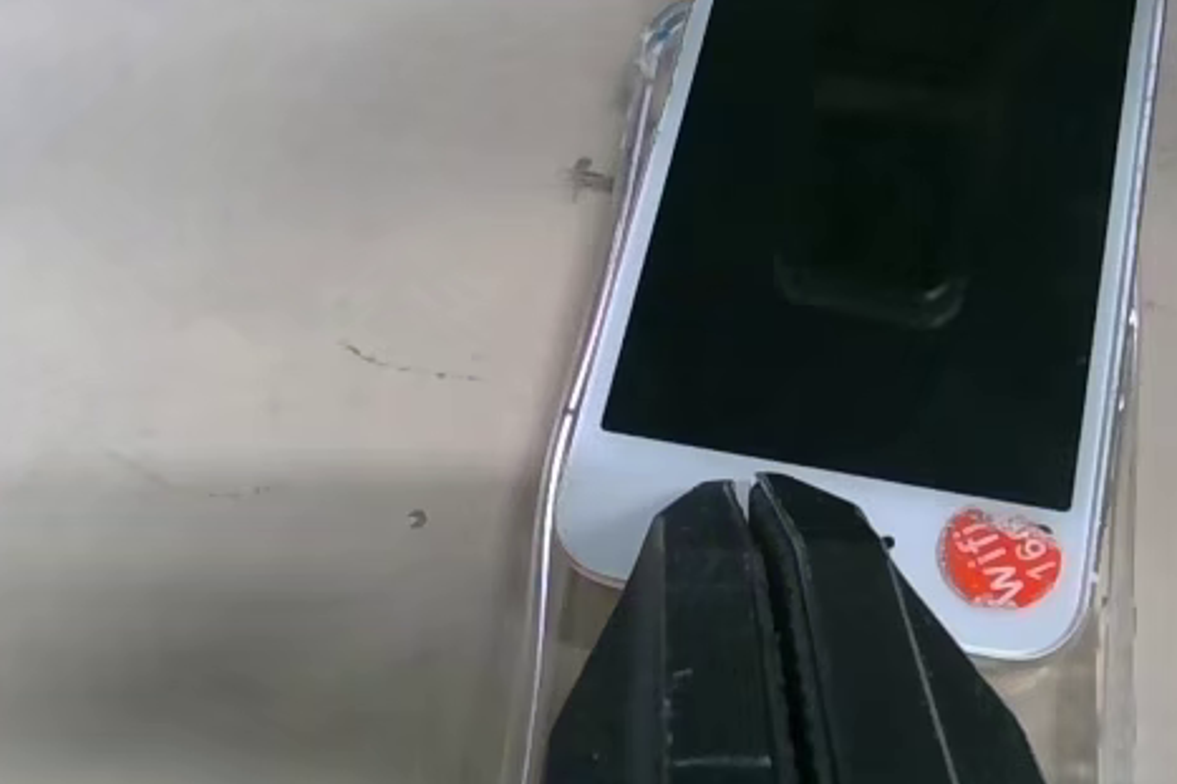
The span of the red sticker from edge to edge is 1.2 cm.
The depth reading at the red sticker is 10.3 cm.
